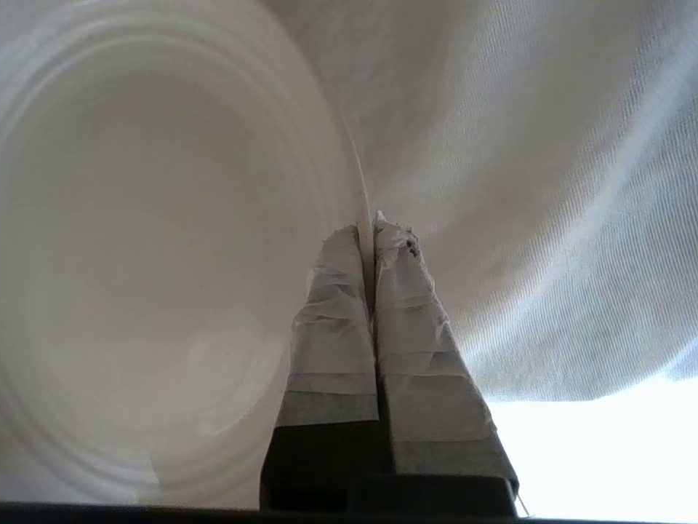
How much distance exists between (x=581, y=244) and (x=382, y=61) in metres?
0.087

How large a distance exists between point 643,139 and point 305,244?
105 mm

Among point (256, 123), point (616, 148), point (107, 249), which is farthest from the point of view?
point (107, 249)

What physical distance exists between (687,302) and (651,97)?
0.215ft

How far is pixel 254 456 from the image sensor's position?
166 mm

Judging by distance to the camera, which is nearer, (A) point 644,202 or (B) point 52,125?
(A) point 644,202

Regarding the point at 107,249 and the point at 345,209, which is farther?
the point at 107,249

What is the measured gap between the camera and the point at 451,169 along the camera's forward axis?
15.5 centimetres

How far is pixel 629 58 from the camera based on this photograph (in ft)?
0.431

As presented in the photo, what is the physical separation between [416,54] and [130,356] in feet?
0.515

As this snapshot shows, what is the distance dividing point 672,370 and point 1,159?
267 mm

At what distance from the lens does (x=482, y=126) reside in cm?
14.9

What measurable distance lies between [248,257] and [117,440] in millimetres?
93

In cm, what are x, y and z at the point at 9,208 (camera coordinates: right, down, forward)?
(-13.9, -2.2, 18.5)

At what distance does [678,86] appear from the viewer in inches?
5.11

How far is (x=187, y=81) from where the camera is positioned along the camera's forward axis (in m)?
0.164

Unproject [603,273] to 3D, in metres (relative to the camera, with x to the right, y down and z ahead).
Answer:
(0.078, 0.004, 0.148)

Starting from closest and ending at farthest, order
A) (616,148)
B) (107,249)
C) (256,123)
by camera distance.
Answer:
(616,148) < (256,123) < (107,249)

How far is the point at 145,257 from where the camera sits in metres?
0.182

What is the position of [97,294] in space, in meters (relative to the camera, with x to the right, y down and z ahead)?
(-0.103, 0.013, 0.187)

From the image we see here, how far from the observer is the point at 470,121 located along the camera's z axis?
0.492 feet

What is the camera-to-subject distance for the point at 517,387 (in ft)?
0.559
